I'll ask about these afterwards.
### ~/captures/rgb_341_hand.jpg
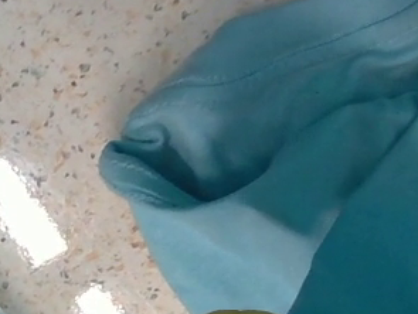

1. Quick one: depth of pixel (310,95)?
17.9 cm
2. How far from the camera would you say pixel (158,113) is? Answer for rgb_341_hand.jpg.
16.9 cm
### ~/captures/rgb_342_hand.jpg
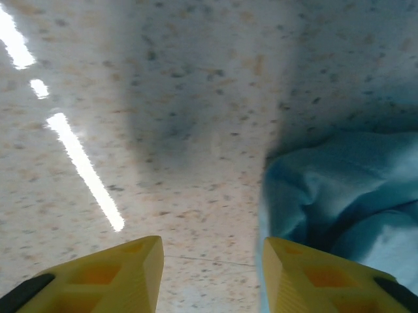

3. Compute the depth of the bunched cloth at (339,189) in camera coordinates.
10.1 cm
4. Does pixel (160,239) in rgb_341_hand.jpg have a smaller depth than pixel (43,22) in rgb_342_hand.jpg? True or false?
false
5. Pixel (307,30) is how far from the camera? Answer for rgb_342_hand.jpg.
9.0 cm
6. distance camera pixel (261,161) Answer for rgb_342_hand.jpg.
11.7 cm
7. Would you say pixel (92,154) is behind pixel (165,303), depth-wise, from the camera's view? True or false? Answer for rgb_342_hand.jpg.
false
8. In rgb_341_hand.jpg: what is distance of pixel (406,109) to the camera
17.7 cm
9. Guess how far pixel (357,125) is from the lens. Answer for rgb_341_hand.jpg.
17.5 cm
